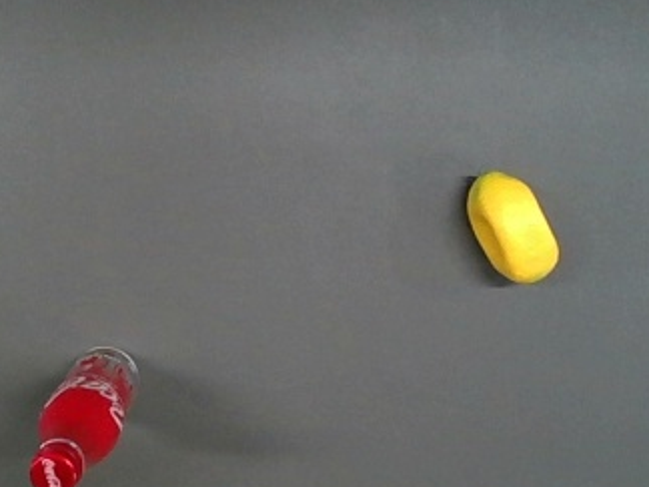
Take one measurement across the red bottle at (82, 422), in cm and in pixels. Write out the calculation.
Actual span ≈ 5.1 cm
Opposite edges: (43, 409), (119, 435)
Span in pixels = √((119 − 43)² + (435 − 409)²) = 80 px
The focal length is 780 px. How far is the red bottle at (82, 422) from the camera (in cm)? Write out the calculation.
Distance from the camera = focal length × actual span / span in pixels = 780 × 5.1 / 80 = 49.7 cm
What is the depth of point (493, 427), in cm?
62.2
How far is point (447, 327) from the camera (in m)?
0.608
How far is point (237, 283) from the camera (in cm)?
60.1
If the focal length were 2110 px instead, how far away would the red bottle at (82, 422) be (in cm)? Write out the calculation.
Distance from the camera = focal length × actual span / span in pixels = 2110 × 5.1 / 80 = 134.5 cm
